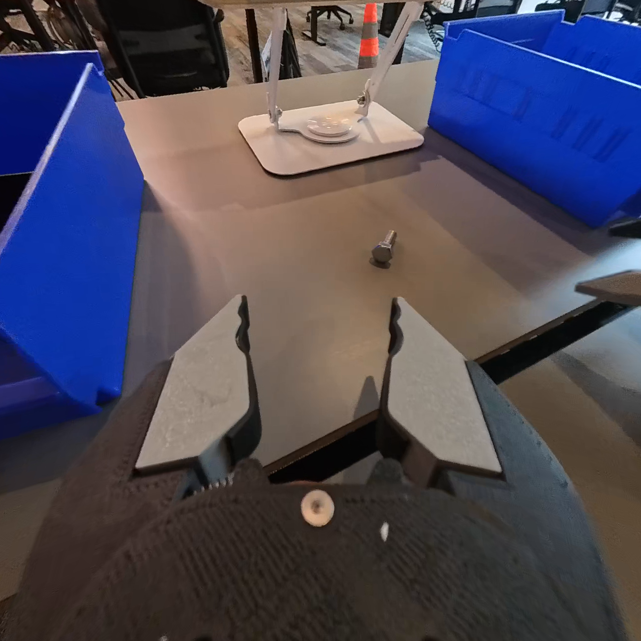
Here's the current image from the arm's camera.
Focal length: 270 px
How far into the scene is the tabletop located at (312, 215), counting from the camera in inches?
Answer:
About 10.9 inches
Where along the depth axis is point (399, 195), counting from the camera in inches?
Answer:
About 11.8 inches
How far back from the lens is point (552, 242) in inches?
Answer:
About 10.2 inches
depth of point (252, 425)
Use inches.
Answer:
About 2.9 inches
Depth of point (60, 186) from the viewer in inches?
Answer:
About 5.4 inches
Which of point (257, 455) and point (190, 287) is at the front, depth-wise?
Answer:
Point (257, 455)
